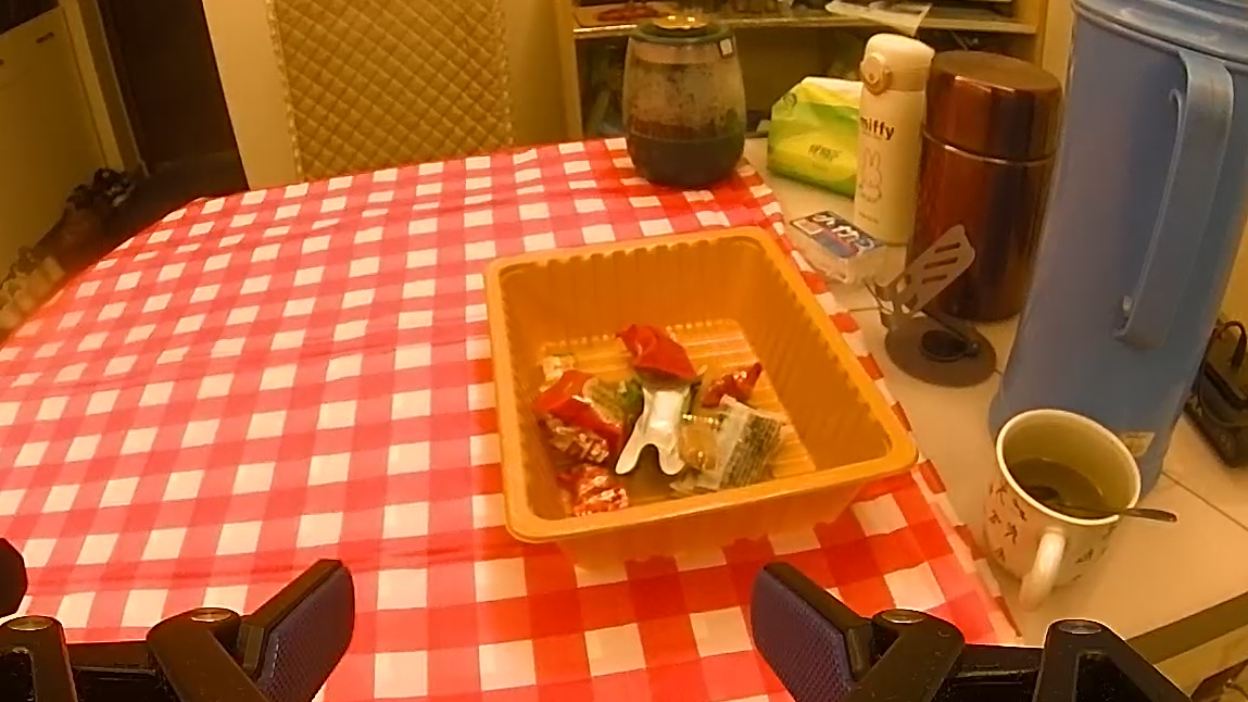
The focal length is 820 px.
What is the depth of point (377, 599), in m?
0.433
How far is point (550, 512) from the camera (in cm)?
42.9
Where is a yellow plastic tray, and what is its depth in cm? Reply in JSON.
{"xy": [727, 292], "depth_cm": 60.6}
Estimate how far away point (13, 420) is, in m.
0.603
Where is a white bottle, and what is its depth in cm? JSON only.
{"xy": [895, 62], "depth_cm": 59.5}
